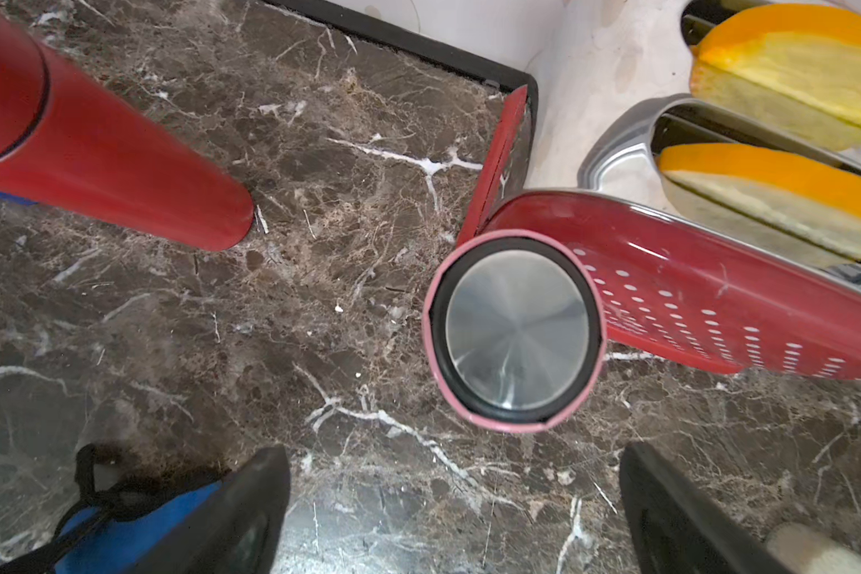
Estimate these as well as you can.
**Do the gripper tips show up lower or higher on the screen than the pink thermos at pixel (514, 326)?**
Lower

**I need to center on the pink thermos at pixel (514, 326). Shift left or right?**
Right

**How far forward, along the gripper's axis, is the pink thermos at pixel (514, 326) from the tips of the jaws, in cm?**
4 centimeters

